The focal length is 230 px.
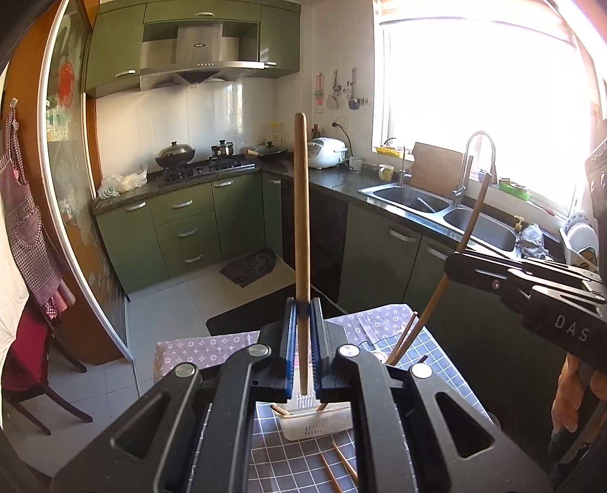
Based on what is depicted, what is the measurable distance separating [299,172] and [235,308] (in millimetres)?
1529

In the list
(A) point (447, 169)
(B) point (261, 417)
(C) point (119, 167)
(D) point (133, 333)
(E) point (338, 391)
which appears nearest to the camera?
(E) point (338, 391)

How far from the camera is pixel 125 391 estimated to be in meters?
0.831

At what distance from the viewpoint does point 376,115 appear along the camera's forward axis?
1.356 metres

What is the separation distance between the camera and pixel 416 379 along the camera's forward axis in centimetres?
6.1

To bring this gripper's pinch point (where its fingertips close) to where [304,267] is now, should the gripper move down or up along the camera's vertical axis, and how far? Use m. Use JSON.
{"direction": "up", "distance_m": 0.026}

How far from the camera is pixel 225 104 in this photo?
1730 mm

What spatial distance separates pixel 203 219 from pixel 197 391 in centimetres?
168.5

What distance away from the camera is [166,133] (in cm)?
153.7

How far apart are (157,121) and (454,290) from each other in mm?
2246

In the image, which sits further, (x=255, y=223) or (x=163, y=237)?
(x=255, y=223)

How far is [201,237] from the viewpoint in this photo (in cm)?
163.3

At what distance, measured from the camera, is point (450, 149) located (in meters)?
1.041

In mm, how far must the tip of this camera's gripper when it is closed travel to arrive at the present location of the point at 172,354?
432

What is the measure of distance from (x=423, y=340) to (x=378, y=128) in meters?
1.440

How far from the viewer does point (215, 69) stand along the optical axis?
48.53 inches

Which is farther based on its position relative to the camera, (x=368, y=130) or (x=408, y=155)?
(x=368, y=130)

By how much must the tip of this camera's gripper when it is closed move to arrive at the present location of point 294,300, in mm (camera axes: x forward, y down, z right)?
(-12, -8, -3)

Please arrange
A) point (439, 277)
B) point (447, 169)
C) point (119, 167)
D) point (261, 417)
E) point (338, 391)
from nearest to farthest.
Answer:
1. point (338, 391)
2. point (261, 417)
3. point (439, 277)
4. point (447, 169)
5. point (119, 167)

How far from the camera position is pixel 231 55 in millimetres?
1503

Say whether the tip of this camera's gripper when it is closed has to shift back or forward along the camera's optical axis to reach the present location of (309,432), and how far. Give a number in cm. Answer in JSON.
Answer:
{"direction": "forward", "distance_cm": 11.7}

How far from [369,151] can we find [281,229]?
2.814 feet

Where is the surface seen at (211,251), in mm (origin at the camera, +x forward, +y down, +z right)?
(1743, 24, -707)

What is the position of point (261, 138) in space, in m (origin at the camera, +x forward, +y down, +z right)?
(2.072, -1.073, -0.388)

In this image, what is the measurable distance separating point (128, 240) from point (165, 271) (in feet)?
1.283

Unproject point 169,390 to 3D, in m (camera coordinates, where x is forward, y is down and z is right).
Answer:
(0.054, 0.044, -0.041)
